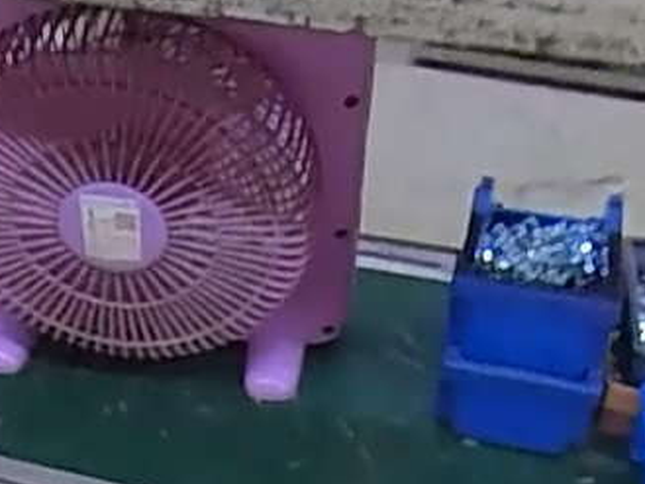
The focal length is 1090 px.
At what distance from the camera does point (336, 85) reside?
2.325 feet

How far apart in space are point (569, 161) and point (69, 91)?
70.3cm

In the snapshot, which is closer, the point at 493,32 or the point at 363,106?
the point at 493,32

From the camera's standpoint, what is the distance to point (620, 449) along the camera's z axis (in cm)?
80.7

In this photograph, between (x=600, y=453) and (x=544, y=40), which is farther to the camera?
(x=600, y=453)

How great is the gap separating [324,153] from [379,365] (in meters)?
0.202

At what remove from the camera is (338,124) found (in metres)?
0.729

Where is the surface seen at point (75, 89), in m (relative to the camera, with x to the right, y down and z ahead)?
(-0.145, -0.090, 0.631)

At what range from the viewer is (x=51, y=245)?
0.710 m

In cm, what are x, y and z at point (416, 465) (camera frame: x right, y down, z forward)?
(6.4, 15.4, 76.4)

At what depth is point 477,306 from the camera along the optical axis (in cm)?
71.9

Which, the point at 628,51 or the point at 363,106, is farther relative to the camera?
the point at 363,106

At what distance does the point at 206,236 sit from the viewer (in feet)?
2.358

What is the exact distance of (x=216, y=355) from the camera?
810 millimetres

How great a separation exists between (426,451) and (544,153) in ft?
1.694

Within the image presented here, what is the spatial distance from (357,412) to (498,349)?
0.379 feet

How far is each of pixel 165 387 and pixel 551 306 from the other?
0.278 m

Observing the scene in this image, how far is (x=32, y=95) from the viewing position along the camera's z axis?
64.1 cm

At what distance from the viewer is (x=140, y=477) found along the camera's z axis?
728 mm

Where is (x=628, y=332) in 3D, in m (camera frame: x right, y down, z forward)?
(0.216, 0.065, 0.813)

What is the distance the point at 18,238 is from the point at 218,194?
13.9cm
